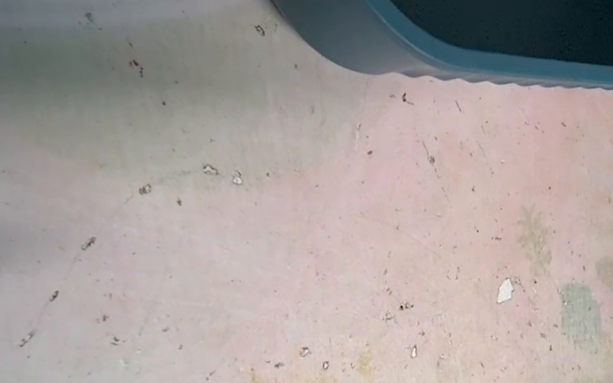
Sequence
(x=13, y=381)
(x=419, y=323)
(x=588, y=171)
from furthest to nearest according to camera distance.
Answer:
1. (x=588, y=171)
2. (x=419, y=323)
3. (x=13, y=381)

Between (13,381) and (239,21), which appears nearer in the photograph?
(13,381)

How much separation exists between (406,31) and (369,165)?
0.252 ft

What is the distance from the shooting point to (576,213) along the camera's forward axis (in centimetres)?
27.3

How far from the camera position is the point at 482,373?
0.796ft

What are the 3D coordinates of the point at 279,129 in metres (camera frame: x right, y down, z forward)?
(-0.007, -0.019, 0.204)

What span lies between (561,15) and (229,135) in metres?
0.176

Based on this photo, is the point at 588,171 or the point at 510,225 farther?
the point at 588,171

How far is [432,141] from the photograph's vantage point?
0.232 metres

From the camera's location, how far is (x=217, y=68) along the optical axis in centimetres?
19.6

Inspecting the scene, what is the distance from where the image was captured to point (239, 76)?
0.199 metres

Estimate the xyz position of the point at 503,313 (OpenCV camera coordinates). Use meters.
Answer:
(0.099, 0.057, 0.249)

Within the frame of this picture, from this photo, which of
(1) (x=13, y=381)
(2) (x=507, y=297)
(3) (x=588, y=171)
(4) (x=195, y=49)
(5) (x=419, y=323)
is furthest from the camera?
(3) (x=588, y=171)

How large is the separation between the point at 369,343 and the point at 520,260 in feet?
0.312

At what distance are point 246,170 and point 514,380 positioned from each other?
0.168m

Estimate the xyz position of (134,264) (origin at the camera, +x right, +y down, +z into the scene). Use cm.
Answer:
(-5.2, 2.3, 18.3)

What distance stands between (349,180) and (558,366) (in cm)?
16.3

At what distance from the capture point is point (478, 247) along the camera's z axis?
243 millimetres

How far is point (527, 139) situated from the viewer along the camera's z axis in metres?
0.257

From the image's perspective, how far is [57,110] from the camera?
17.8 centimetres

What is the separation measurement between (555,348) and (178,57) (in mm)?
223

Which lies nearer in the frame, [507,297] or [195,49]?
[195,49]

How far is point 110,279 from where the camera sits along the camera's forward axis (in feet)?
0.591
